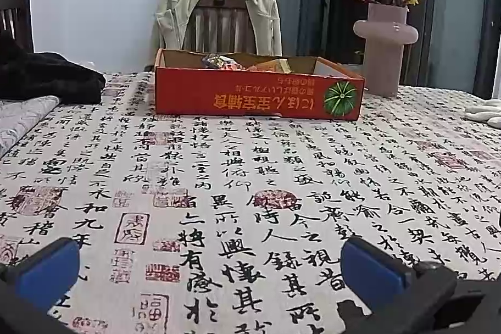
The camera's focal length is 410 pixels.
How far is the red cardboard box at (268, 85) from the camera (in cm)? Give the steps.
Physical size: about 32.0 cm
Endpoints: (155, 81), (363, 90)
Apparent size = sqrt((363 - 155)^2 + (90 - 81)^2) = 208 px
Depth = focal length * physical size / apparent size = 410 * 32.0 / 208 = 63.1 cm
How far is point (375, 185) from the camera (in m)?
0.40
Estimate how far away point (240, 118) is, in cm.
60.7
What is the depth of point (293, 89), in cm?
60.3
